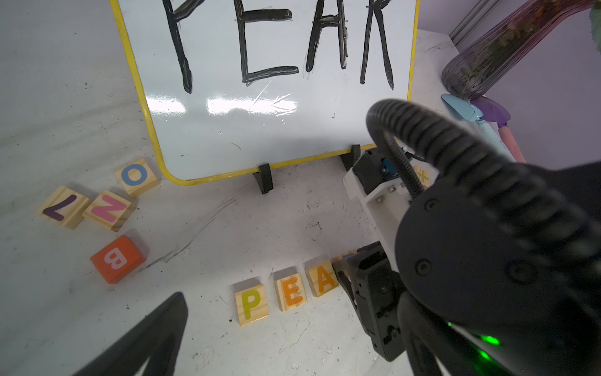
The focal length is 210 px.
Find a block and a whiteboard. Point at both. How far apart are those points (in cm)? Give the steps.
Block: pixel (63, 206), depth ≈ 20.0 cm
Whiteboard: pixel (232, 126), depth ≈ 23.6 cm
Offset across the image ≈ 17.0 cm
Depth offset = 23.6 - 20.0 = 3.6 cm
Straight-line distance = √(offset across the image² + depth offset²) = √(17.0² + 3.6²) = 17.4 cm
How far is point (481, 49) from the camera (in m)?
0.455
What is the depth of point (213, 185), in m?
0.262
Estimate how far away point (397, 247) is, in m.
0.094
